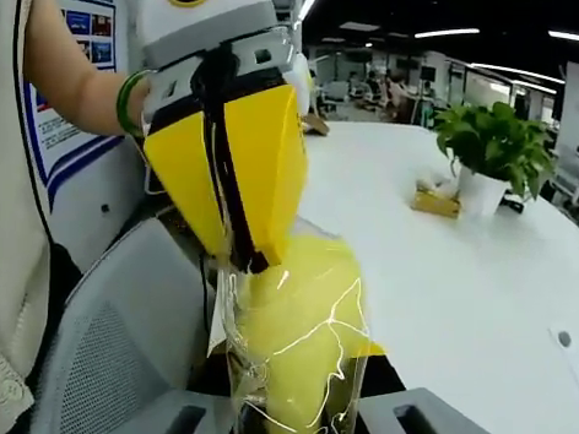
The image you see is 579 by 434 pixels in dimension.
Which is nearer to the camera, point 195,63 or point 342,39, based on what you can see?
point 195,63

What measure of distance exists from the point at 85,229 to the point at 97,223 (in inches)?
6.23

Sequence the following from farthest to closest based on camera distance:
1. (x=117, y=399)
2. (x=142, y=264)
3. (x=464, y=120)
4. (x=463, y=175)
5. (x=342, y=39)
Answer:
(x=342, y=39)
(x=463, y=175)
(x=464, y=120)
(x=142, y=264)
(x=117, y=399)

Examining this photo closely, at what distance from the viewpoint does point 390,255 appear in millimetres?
474

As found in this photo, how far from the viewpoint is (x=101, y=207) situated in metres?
1.549

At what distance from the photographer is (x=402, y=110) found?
464.7 centimetres

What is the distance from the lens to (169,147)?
0.230 ft

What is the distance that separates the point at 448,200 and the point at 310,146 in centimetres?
69.0

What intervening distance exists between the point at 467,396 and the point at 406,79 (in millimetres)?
5833

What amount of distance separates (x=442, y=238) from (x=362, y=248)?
0.655 feet

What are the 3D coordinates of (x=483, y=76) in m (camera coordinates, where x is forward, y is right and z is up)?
(3.794, 4.171, 3.060)

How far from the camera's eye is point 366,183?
0.769 meters

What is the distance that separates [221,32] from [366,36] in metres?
5.863

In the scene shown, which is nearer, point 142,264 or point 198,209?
point 198,209

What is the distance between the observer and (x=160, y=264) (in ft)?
1.046

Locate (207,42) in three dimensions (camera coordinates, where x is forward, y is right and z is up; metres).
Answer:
(0.112, -0.045, 0.095)

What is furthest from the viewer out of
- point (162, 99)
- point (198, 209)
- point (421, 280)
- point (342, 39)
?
point (342, 39)

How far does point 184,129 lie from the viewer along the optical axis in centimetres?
7.1

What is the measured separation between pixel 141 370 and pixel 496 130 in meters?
0.792

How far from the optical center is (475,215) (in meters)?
0.570

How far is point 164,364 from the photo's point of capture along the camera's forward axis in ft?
0.851

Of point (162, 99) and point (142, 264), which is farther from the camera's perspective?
point (142, 264)

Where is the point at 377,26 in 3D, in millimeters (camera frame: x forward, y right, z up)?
(3970, 1733, 3869)
